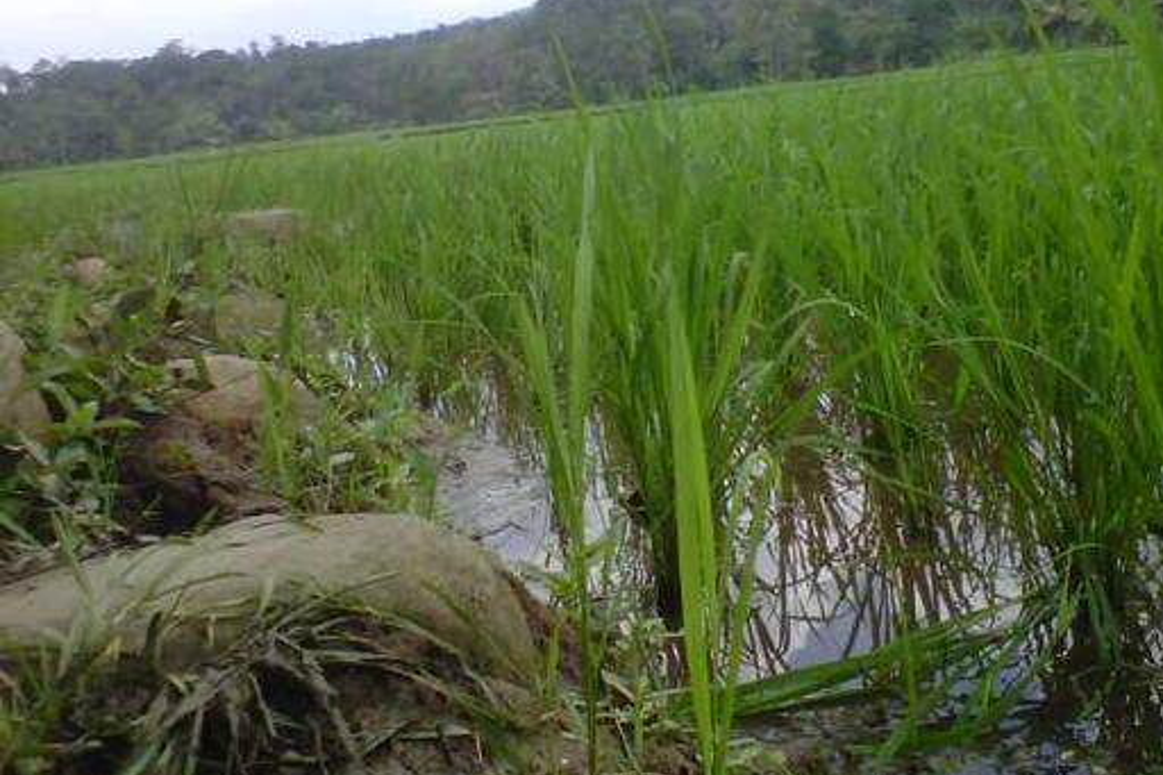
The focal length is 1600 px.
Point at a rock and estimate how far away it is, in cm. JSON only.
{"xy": [216, 439], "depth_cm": 170.4}
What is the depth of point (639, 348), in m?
1.435
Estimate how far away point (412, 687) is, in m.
1.159
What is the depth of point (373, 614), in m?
1.155
